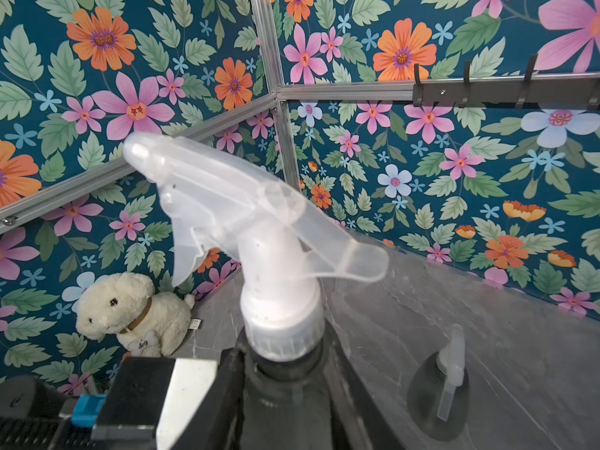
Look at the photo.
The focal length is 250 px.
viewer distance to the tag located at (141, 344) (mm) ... 547
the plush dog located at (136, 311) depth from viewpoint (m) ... 0.534
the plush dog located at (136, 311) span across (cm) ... 14.8
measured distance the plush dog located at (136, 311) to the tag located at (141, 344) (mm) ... 73
